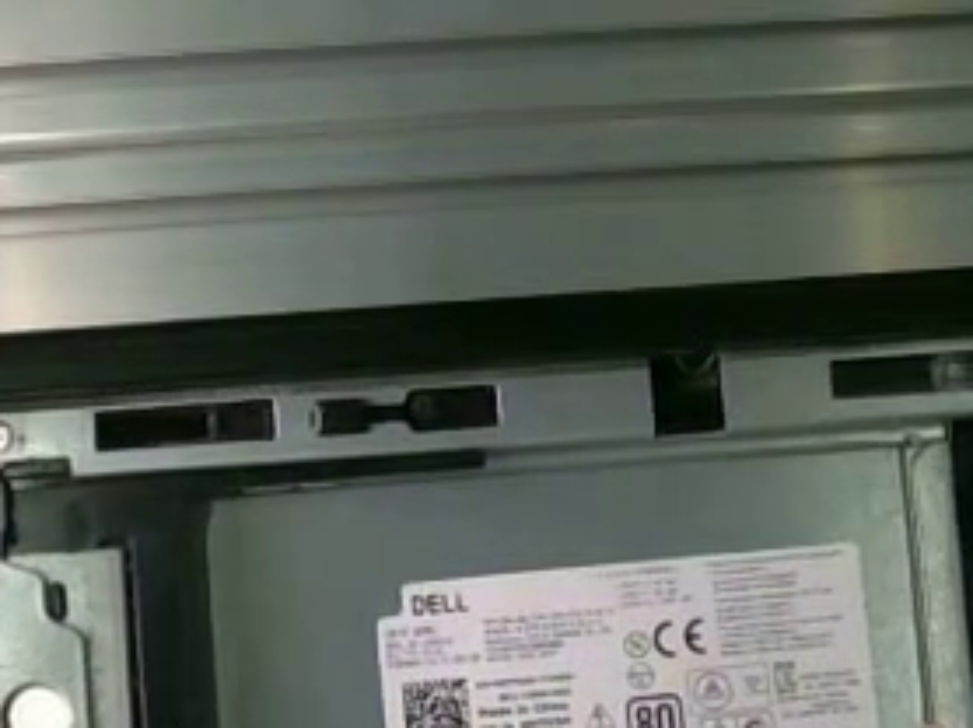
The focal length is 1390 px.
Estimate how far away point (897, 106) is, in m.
0.39
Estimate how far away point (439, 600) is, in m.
0.22
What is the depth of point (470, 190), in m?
0.38
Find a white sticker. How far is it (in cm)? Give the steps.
Location: (652, 698)
Endpoints: (385, 724), (869, 676)
Span in pixels = sqrt((869 - 385)^2 + (724 - 676)^2) = 486 px
True span ≈ 7.7 cm
Depth = focal length * true span / span in pixels = 1390 * 7.7 / 486 = 22.0 cm
